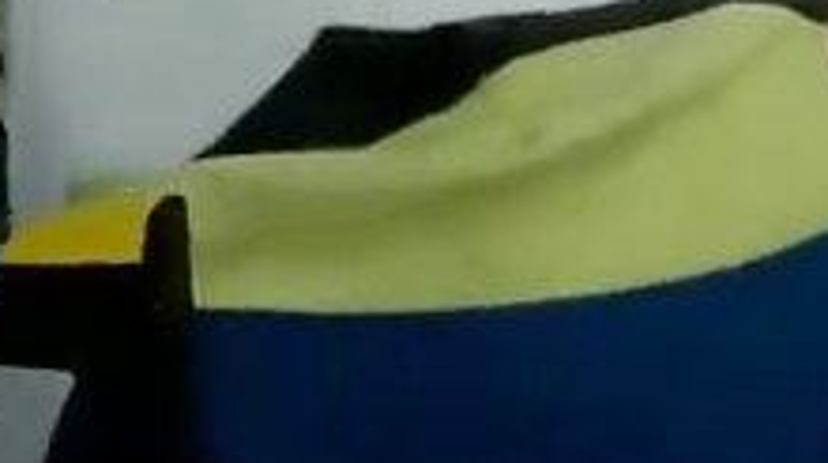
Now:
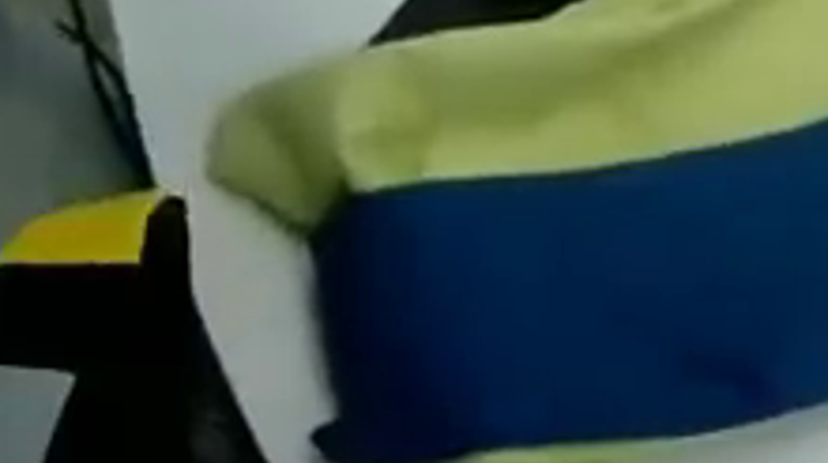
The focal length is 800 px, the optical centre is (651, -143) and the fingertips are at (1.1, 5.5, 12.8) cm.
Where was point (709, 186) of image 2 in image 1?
[565, 341]
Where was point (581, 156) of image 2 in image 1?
[420, 297]
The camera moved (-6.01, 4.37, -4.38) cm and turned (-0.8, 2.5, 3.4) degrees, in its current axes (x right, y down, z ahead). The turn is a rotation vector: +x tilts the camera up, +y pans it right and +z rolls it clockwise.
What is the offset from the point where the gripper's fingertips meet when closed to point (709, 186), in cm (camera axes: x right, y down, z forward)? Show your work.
Match in image 1: (565, 341)
Lens distortion: too large to triangulate
Depth ≈ 27.7 cm
Right of the camera ≈ 2.1 cm
Down from the camera ≈ 12.2 cm
From the fingertips = (right, down, depth) − fingertips = (2.1, 12.2, 27.7) − (1.1, 5.5, 12.8) = (1.0, 6.7, 14.9) cm
Between the fingers? no
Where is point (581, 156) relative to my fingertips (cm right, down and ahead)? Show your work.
Match in image 1: (420, 297)
Lens distortion: too large to triangulate
Depth ≈ 28.4 cm
Right of the camera ≈ -2.6 cm
Down from the camera ≈ 11.2 cm
From the fingertips = (right, down, depth) − fingertips = (-2.6, 11.2, 28.4) − (1.1, 5.5, 12.8) = (-3.7, 5.7, 15.6) cm
Between the fingers? no
